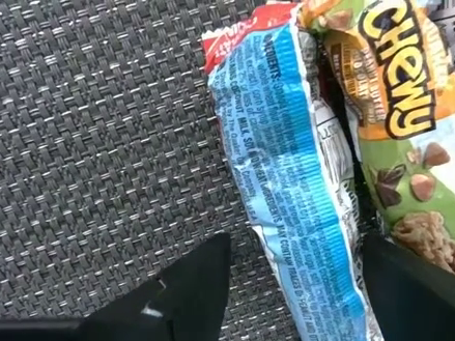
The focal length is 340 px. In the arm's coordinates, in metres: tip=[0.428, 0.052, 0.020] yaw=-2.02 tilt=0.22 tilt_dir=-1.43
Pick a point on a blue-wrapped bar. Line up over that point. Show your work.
Blue-wrapped bar: pixel (288, 177)
Going straight down, the gripper lands at: (297, 248)
Gap right in the image ~ -0.007 m
Gap up in the image ~ 0.026 m
Image right, in the arm's axes = (cos(yaw), sin(yaw)) = (cos(-2.02), sin(-2.02)) = (-0.434, -0.901)
Image up, in the arm's axes = (-sin(yaw), cos(yaw)) = (0.901, -0.434)
Move = gap right * image right + gap up * image up = -0.007 * (-0.434, -0.901) + 0.026 * (0.901, -0.434) = (0.026, -0.005) m
Target = tip + move = (0.428, 0.052) + (0.026, -0.005) = (0.454, 0.047) m
Length of the move = sqrt(0.026**2 + (-0.005)**2) = 0.026 m
Lined up before the move (within 0.02 m)? 0.026 >= 0.02, so no
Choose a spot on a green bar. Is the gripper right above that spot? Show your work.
Green bar: pixel (419, 155)
Going straight down, the gripper lands at: (297, 248)
Gap right in the image ~ 0.027 m
Gap up in the image ~ 0.032 m
Image right, in the arm's axes = (cos(yaw), sin(yaw)) = (cos(-2.02), sin(-2.02)) = (-0.434, -0.901)
Image up, in the arm's axes = (-sin(yaw), cos(yaw)) = (0.901, -0.434)
Move = gap right * image right + gap up * image up = 0.027 * (-0.434, -0.901) + 0.032 * (0.901, -0.434) = (0.017, -0.038) m
Target = tip + move = (0.428, 0.052) + (0.017, -0.038) = (0.445, 0.014) m
Length of the move = sqrt(0.017**2 + (-0.038)**2) = 0.042 m
Lined up (within 0.02 m)? 0.042 >= 0.02, so no
